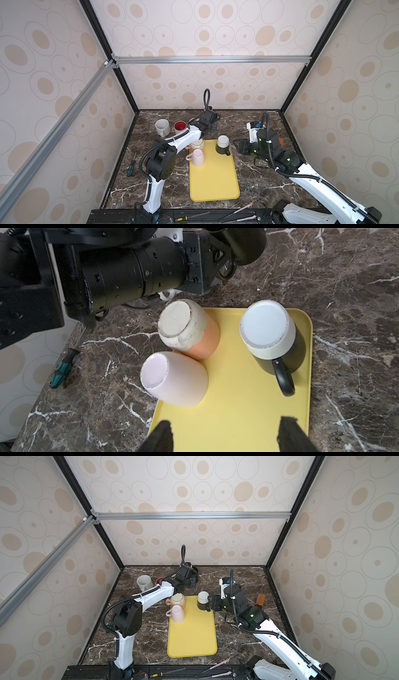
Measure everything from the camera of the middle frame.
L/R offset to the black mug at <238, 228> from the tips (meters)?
0.021 m right.
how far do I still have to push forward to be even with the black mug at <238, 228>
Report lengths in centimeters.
That'd be 24.6 cm.
